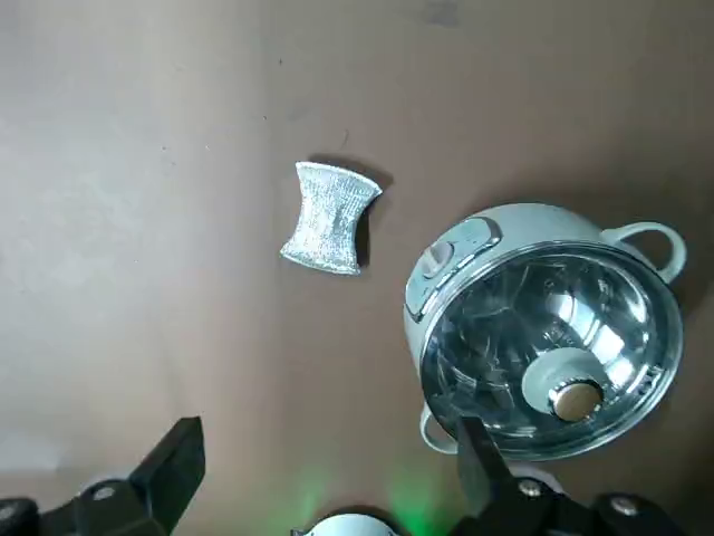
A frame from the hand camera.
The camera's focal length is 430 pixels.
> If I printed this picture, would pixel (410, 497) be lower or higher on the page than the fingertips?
lower
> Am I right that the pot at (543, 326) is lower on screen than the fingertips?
no
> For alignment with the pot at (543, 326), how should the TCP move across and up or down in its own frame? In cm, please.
21.8 to the right, 4.8 down
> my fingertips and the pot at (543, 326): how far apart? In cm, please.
39.9
